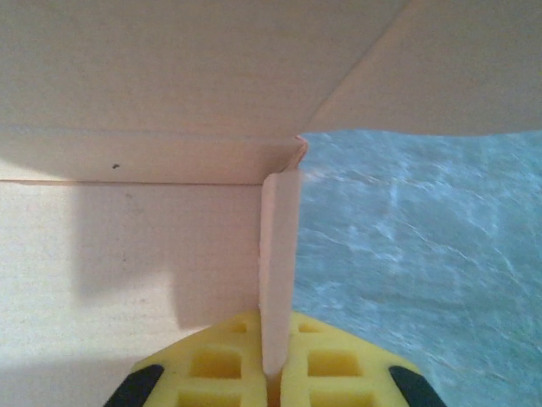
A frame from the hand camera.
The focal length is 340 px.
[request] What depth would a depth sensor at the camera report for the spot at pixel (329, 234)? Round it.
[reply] 23 centimetres
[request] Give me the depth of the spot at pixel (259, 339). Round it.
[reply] 7 centimetres
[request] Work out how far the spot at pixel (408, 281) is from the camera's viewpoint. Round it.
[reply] 21 centimetres
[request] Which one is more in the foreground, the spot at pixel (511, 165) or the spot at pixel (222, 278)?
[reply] The spot at pixel (222, 278)
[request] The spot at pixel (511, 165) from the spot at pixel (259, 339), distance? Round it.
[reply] 26 centimetres
